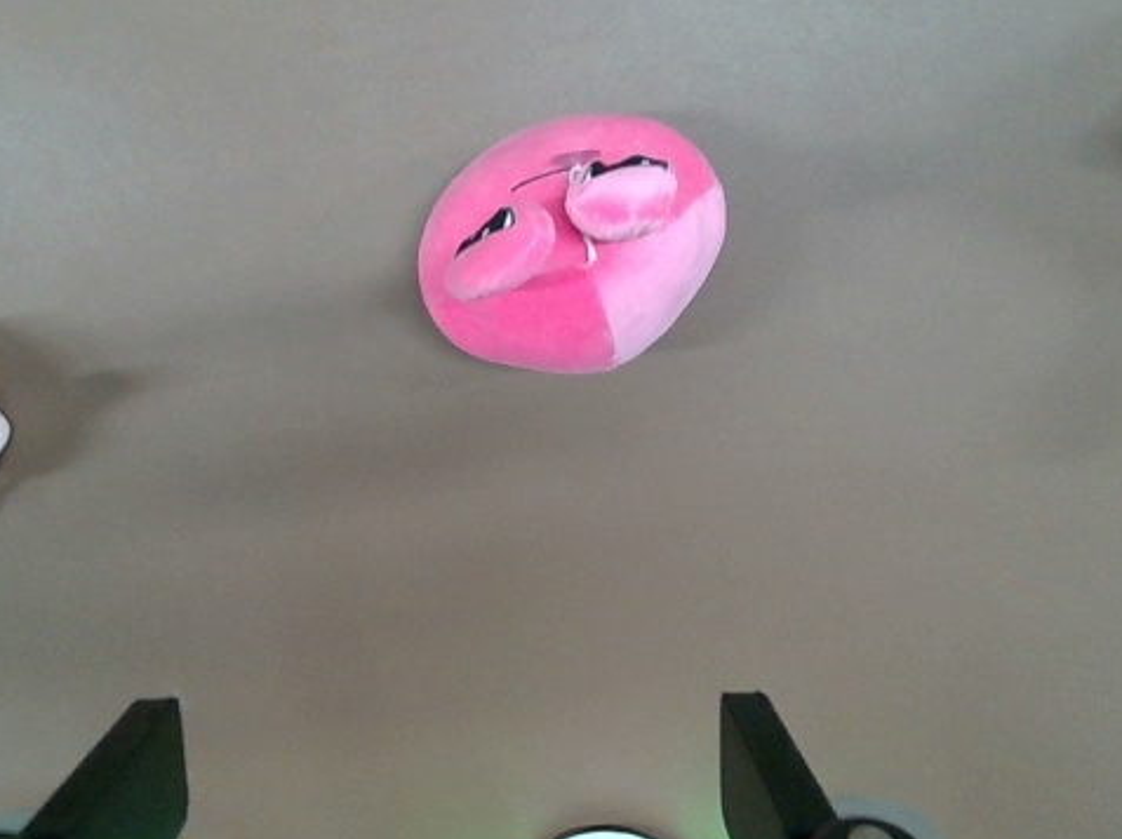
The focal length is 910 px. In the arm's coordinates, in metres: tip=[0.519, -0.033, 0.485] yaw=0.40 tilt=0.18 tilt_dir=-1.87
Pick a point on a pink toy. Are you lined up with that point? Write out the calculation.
Pink toy: pixel (572, 243)
Going straight down, the gripper lands at: (563, 324)
Gap right in the picture: about 0.006 m
Gap up in the picture: about 0.047 m
Picture right, in the arm's axes = (cos(yaw), sin(yaw)) = (cos(0.40), sin(0.40)) = (0.921, 0.389)
Picture up, in the arm's axes = (-sin(yaw), cos(yaw)) = (-0.389, 0.921)
Move = gap right * picture right + gap up * picture up = 0.006 * (0.921, 0.389) + 0.047 * (-0.389, 0.921) = (-0.013, 0.046) m
Goal = tip + move = (0.519, -0.033) + (-0.013, 0.046) = (0.506, 0.013) m
Distance to move = sqrt((-0.013)^2 + 0.046^2) = 0.048 m
Lined up (within 0.02 m)? 0.048 >= 0.02, so no
